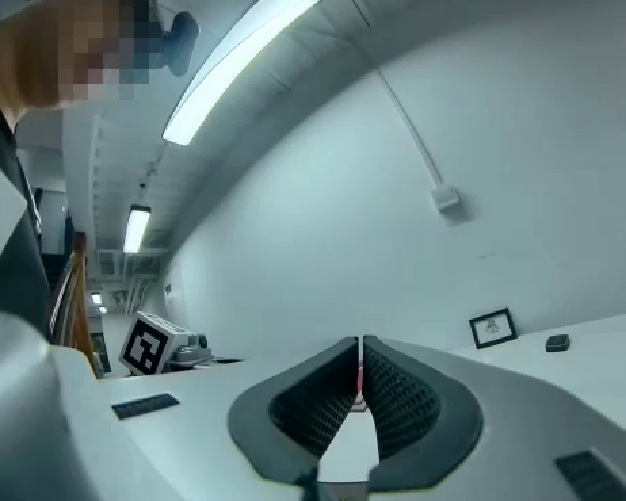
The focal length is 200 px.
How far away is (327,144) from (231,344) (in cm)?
175.9

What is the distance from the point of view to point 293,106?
125.9cm

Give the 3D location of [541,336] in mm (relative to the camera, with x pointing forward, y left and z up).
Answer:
(379, -702, -302)

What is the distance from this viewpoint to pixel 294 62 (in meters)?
1.117

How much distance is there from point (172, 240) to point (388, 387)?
11.660 feet

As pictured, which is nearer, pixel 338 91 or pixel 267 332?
pixel 338 91

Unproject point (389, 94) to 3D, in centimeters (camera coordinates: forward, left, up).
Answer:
(81.1, -34.8, 78.8)

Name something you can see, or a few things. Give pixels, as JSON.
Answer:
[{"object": "compact", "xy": [557, 344]}]

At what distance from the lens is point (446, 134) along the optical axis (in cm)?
65.2

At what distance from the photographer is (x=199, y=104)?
3.134ft

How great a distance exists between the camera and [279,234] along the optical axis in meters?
1.292

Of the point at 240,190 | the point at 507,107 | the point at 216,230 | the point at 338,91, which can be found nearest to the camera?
the point at 507,107

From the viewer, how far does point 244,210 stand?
156.7cm

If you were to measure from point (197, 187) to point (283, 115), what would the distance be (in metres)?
1.471

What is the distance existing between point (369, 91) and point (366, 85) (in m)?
0.051

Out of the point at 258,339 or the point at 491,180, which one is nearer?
the point at 491,180

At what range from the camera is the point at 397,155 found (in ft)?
2.621

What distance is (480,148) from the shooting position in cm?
56.7
